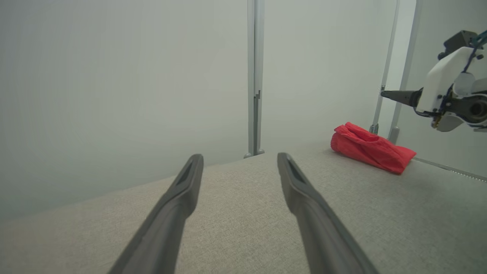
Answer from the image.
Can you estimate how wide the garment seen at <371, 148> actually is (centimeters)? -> Something like 6.4 centimeters.
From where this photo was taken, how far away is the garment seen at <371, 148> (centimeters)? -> Maybe 38.2 centimeters.
